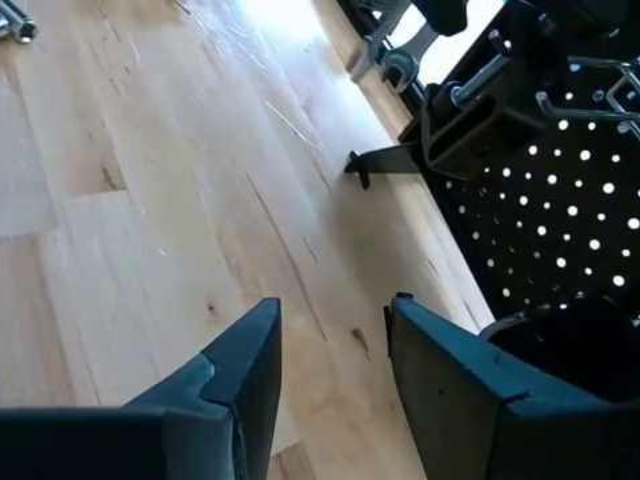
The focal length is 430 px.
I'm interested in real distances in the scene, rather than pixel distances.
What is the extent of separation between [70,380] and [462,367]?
0.203m

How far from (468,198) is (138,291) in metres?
0.265

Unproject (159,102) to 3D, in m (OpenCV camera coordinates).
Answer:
(-0.121, -0.104, 0.318)

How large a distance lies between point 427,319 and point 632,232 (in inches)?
9.34

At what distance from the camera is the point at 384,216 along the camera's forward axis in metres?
0.372

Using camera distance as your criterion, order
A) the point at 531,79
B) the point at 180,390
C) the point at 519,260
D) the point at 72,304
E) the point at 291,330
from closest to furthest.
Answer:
the point at 180,390 < the point at 531,79 < the point at 72,304 < the point at 291,330 < the point at 519,260

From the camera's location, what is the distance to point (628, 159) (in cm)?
26.0

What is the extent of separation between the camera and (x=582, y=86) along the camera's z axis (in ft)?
0.897

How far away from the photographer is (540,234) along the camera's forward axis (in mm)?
313

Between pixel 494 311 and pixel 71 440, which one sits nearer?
pixel 71 440

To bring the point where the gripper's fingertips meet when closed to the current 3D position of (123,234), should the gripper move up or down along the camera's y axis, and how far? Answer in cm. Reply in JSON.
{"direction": "up", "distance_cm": 2.3}

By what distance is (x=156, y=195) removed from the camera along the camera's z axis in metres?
0.277

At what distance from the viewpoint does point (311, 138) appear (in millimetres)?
379

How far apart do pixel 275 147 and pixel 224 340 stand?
29.0cm

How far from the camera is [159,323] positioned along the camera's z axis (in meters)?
0.237

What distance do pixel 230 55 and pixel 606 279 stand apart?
0.340 meters

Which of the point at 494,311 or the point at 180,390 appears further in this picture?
the point at 494,311

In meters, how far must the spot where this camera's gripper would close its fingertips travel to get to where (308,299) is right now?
0.186

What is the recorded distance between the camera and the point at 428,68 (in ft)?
1.711

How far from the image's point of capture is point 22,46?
0.285m

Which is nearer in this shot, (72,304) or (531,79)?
(531,79)

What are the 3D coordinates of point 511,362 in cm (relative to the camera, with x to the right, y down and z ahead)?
(3.1, 2.0, 7.1)

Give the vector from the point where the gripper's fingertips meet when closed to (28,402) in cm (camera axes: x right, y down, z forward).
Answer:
(-14.0, 5.6, 8.1)

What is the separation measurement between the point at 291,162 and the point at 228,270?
0.119m

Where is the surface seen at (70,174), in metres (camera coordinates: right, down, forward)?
(-0.153, -0.041, 0.256)

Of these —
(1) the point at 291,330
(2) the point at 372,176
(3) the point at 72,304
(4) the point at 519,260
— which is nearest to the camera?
(3) the point at 72,304

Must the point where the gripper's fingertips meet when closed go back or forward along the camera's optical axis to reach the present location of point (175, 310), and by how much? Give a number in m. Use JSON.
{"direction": "forward", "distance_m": 0.136}
